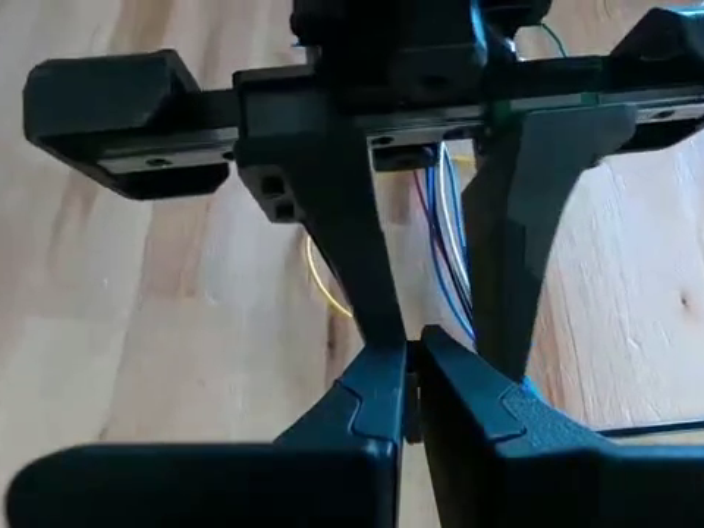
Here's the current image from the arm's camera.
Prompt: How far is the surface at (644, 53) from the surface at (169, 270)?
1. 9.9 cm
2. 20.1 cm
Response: 2. 20.1 cm

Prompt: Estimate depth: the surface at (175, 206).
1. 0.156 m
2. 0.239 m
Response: 2. 0.239 m

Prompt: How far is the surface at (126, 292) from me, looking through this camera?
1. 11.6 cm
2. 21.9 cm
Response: 2. 21.9 cm

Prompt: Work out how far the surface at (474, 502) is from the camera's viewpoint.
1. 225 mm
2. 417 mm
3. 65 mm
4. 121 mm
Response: 3. 65 mm

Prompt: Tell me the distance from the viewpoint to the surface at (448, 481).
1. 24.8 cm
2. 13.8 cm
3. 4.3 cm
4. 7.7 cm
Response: 4. 7.7 cm

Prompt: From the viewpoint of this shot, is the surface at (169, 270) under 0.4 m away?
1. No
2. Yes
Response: 2. Yes

